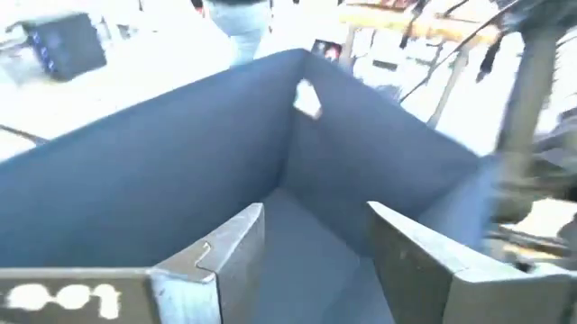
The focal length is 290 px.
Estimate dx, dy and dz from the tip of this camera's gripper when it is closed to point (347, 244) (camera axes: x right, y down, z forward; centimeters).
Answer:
(8.1, 10.8, 35.6)

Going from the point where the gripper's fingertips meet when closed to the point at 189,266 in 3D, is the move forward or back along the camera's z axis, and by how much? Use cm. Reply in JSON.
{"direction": "back", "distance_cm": 4.9}

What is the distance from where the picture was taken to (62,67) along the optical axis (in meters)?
2.69

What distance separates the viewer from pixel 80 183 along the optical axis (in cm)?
23.9

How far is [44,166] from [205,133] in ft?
0.46

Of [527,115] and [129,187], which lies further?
[527,115]

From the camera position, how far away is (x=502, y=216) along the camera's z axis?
0.40m

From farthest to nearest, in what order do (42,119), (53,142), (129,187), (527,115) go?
(42,119) → (527,115) → (129,187) → (53,142)

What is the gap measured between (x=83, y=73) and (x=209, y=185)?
130.13 inches

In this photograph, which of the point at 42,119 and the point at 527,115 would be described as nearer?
the point at 527,115

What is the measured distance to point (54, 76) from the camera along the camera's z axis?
2.74m

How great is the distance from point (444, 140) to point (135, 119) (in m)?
0.31

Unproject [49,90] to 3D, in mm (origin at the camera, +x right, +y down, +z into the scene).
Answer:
(-2251, -697, 2688)

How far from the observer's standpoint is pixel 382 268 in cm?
9.1

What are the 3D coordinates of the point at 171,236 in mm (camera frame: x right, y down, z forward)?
(-139, 83, 340)

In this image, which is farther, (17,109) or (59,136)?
(17,109)

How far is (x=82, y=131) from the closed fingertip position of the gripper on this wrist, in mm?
213

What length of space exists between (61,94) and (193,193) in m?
3.09

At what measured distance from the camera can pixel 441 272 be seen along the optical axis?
6.1cm

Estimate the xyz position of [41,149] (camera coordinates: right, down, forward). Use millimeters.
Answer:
(-182, -11, 210)

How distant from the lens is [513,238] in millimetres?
456

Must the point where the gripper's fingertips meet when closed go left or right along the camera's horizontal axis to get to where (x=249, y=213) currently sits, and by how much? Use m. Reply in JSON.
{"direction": "left", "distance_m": 0.024}

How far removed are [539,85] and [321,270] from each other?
381mm

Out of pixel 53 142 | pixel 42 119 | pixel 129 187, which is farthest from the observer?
pixel 42 119

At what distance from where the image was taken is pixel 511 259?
445 millimetres

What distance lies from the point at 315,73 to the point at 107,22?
3849mm

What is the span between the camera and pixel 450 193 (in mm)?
316
